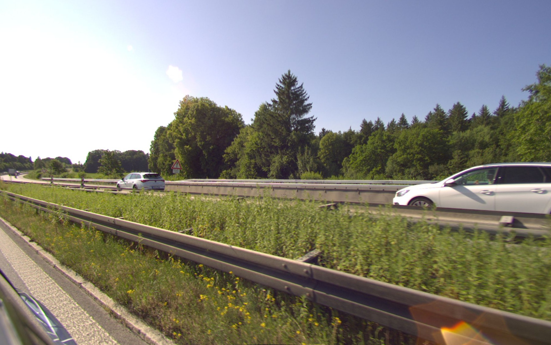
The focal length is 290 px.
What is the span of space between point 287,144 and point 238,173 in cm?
1094

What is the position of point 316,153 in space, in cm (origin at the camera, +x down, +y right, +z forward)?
(-231, 612, 3825)

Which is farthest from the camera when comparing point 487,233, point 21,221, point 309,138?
point 309,138

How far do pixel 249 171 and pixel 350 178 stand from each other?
2572 cm

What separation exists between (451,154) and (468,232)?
76.3m

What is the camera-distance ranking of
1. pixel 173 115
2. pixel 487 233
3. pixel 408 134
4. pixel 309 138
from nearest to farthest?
1. pixel 487 233
2. pixel 309 138
3. pixel 173 115
4. pixel 408 134

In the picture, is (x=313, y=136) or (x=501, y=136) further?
(x=501, y=136)

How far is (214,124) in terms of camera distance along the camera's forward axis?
64.1 metres

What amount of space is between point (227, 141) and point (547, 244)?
60071 mm

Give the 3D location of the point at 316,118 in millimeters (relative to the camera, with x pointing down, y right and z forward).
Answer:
(-7155, 6297, 40094)

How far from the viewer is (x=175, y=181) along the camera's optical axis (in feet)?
56.8

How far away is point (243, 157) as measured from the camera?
48540 mm

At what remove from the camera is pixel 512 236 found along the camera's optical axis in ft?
7.22

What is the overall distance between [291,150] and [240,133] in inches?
1159

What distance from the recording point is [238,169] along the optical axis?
5030 cm

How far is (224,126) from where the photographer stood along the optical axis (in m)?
62.3

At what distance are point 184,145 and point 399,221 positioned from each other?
6686 cm

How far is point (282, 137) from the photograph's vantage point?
127 feet

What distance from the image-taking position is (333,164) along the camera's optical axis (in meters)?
35.3

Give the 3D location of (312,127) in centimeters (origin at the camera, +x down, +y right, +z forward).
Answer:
(-624, 603, 4205)

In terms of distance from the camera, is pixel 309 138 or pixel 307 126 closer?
pixel 309 138

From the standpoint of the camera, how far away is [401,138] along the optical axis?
7480 cm

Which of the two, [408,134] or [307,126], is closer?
[307,126]
